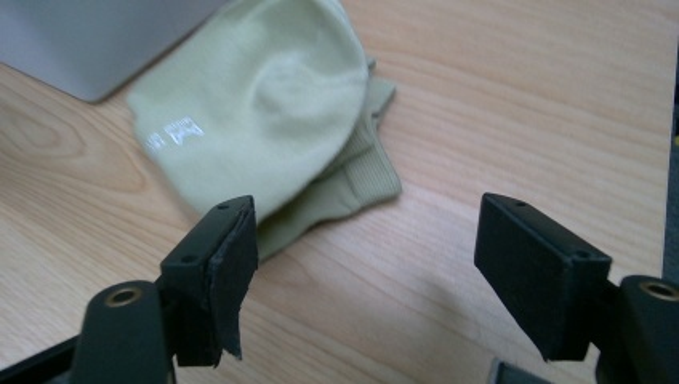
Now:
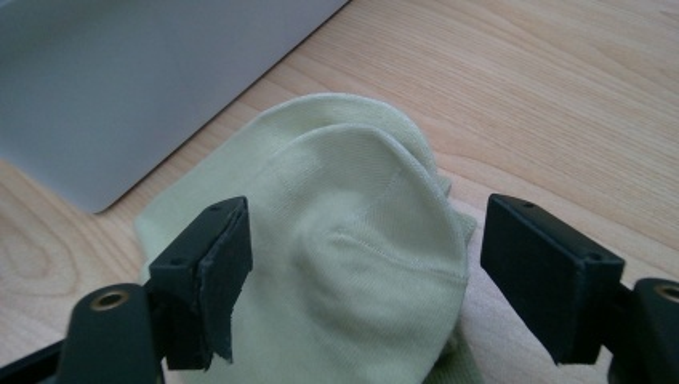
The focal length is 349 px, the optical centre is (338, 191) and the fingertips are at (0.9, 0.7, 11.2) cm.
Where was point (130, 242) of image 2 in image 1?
[124, 120]
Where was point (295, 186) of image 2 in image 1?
[250, 51]
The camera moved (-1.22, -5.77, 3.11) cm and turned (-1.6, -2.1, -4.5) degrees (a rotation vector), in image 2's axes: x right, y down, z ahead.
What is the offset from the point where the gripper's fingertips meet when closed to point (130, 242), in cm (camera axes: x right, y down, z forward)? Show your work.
Match in image 1: (124, 120)
Lens distortion: small
With the camera's turn undone = (124, 120) rotated by (1.6, 2.1, 4.5) degrees = (146, 96)
Parallax in y = 96 - 242 = -146 px
Pixels from centre = 96 - 191 = -95 px
Depth = (focal length * move down - pixels from centre * move ahead) / parallax = (349 * (-5.77) - (-95) * 3.11) / (-146) = (-2013.73 - (-295.45)) / (-146) = -1718.28 / (-146) = 11.8 cm
Right of the camera = (x - centre x) * depth / focal length = (130 - 338) * 11.8 / 349 = -7.0 cm
Down from the camera = (y - centre y) * depth / focal length = (242 - 191) * 11.8 / 349 = 1.7 cm
Offset = (right, down, depth) - fingertips = (-7.0, 1.7, 11.8) - (0.9, 0.7, 11.2) = (-7.9, 1.0, 0.6) cm
Is that point where the fingertips would close? no
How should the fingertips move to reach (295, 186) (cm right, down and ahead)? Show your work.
Match in image 1: (250, 51)
Lens distortion: small
With the camera's turn undone = (250, 51) rotated by (1.6, 2.1, 4.5) degrees = (274, 35)
Parallax in y = 35 - 186 = -151 px
Pixels from centre = 35 - 191 = -156 px
Depth = (focal length * move down - pixels from centre * move ahead) / parallax = (349 * (-5.77) - (-156) * 3.11) / (-151) = (-2013.73 - (-485.16)) / (-151) = -1528.57 / (-151) = 10.1 cm
Right of the camera = (x - centre x) * depth / focal length = (295 - 338) * 10.1 / 349 = -1.2 cm
Down from the camera = (y - centre y) * depth / focal length = (186 - 191) * 10.1 / 349 = -0.1 cm
Offset = (right, down, depth) - fingertips = (-1.2, -0.1, 10.1) - (0.9, 0.7, 11.2) = (-2.1, -0.8, -1.1) cm
Is that point where the fingertips would close? maybe
